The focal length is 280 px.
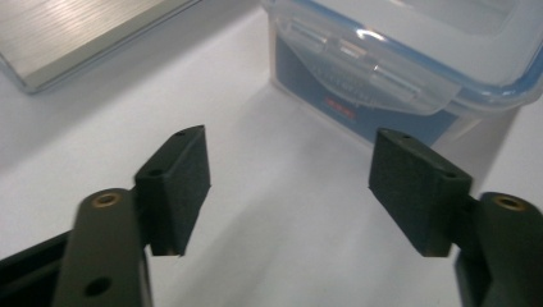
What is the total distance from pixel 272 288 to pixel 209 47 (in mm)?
164

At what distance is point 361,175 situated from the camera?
5.98 inches

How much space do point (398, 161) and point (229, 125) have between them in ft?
0.34

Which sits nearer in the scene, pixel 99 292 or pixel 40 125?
pixel 99 292

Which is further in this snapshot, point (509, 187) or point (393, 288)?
point (509, 187)

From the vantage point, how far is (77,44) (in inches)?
7.15

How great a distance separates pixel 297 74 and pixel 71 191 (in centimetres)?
13.8

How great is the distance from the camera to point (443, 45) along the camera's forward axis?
20.2cm

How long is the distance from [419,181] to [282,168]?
8.2 cm

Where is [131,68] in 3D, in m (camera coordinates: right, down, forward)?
(-0.097, -0.059, 0.191)

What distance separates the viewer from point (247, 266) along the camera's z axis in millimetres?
128

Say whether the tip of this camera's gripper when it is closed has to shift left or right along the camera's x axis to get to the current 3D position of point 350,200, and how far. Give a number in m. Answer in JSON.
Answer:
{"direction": "right", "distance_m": 0.031}

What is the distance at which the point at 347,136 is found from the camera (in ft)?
0.54

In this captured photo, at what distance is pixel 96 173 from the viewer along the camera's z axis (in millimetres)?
151

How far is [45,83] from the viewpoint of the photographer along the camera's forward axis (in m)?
0.18

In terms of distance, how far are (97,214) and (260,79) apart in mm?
140

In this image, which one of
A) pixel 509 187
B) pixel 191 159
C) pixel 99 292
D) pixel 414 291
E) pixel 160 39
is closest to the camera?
pixel 99 292

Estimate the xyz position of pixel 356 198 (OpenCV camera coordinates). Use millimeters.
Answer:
(44, 24, 145)

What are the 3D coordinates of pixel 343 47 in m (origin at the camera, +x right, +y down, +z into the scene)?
(0.030, -0.044, 0.115)

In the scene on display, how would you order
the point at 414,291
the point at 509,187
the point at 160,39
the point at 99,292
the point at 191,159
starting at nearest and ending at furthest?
the point at 99,292
the point at 191,159
the point at 414,291
the point at 509,187
the point at 160,39

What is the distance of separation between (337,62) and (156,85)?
4.81 inches

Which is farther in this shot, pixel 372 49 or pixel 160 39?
pixel 160 39

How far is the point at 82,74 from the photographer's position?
18.7cm

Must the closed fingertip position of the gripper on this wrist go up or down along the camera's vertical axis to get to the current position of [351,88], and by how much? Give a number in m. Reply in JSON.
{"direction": "up", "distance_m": 0.032}

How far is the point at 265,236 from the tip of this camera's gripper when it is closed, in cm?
4.7

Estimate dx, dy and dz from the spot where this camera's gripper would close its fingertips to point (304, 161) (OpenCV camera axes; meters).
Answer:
(0.008, 0.003, 0.044)

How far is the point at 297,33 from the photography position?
12.2 cm
